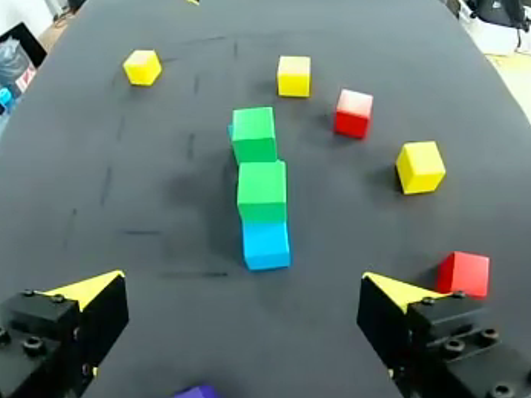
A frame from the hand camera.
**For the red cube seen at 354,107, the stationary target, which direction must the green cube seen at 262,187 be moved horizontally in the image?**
Right.

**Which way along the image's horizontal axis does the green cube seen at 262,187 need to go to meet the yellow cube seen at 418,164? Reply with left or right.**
Right.

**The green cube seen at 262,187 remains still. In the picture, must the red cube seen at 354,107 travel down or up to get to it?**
Down.

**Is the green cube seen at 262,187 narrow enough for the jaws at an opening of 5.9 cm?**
Yep.

